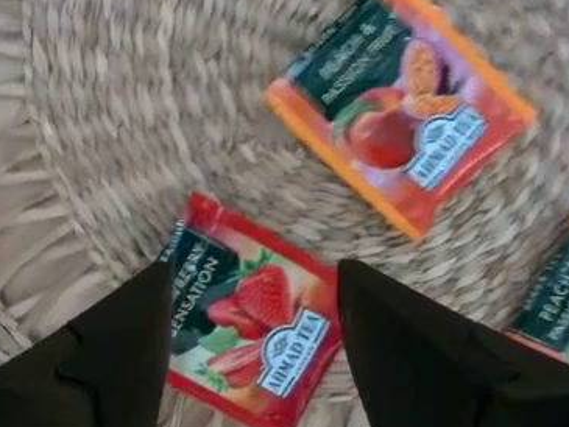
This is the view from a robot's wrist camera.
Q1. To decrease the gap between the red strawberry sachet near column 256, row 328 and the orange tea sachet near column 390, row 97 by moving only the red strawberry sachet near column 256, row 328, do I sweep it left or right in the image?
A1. right

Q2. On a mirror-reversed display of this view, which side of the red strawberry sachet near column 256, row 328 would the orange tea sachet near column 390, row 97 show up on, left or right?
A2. left

